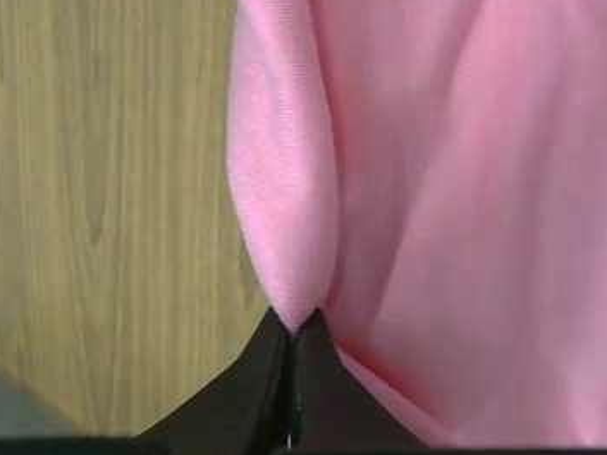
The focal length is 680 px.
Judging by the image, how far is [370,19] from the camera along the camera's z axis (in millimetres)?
166

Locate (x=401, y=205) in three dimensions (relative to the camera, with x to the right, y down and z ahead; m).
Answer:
(0.026, -0.006, 0.175)

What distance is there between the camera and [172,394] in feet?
1.010

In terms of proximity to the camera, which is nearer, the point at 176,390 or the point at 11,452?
the point at 11,452

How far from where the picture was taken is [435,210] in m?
0.175

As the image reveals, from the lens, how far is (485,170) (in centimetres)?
17.1

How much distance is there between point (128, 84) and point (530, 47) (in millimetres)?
169

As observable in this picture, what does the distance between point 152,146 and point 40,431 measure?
181 mm

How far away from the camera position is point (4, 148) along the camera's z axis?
1.118ft

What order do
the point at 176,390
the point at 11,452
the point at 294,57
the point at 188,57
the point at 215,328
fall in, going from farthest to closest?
the point at 176,390
the point at 215,328
the point at 188,57
the point at 294,57
the point at 11,452

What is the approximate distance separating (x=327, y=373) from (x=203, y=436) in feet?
0.093

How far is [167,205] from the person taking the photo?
27.8cm

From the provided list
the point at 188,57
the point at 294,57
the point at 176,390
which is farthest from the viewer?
the point at 176,390

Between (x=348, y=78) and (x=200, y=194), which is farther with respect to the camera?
(x=200, y=194)

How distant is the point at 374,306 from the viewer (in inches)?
7.02

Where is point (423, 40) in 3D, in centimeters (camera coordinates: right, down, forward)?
(3.0, -4.6, 16.7)

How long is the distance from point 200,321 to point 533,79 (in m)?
0.174

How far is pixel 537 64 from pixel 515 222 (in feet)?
0.131

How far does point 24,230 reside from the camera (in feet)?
1.141

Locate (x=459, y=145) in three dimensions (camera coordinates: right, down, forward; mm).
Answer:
(40, -21, 172)

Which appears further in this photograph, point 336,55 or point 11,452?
point 336,55

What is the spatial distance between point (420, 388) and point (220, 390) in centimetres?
10.1

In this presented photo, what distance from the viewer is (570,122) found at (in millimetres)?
162
